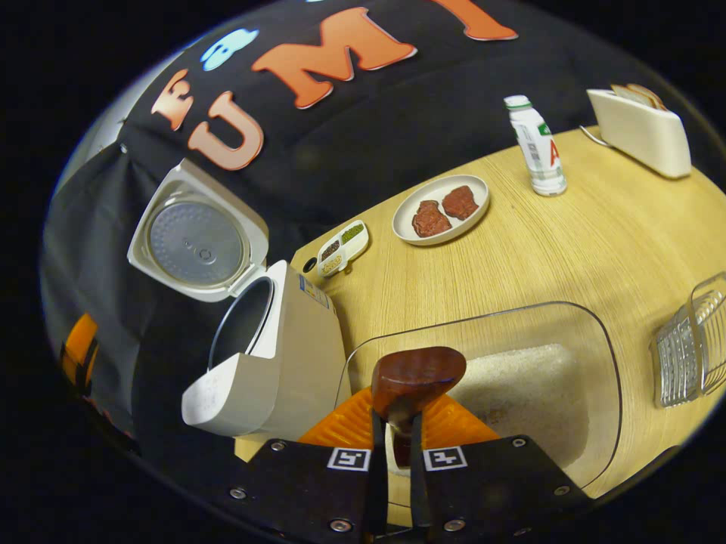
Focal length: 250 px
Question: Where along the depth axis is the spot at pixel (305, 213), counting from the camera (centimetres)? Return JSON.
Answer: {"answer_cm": 85.8}

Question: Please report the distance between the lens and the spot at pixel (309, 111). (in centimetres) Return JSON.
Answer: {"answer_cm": 53.5}

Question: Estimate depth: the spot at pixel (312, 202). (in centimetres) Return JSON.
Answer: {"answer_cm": 81.2}

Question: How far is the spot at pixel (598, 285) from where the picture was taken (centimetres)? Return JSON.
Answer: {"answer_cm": 17.5}

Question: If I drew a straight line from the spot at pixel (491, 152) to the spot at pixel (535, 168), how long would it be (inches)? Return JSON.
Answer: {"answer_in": 13.7}

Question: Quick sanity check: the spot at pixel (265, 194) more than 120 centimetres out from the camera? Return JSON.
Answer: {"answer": false}

